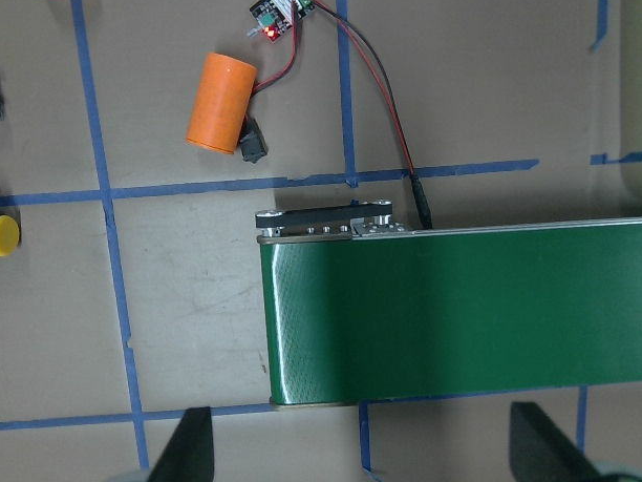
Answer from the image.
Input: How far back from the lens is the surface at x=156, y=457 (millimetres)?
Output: 529 mm, roughly.
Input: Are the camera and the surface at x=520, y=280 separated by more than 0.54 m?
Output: no
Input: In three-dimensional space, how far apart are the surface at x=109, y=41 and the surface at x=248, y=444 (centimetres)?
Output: Best guess: 43.0 cm.
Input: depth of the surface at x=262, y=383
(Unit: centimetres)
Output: 51.7 cm.
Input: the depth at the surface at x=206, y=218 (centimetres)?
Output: The camera is 48.2 cm from the surface at x=206, y=218.
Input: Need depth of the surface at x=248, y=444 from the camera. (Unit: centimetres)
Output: 53.0 cm.
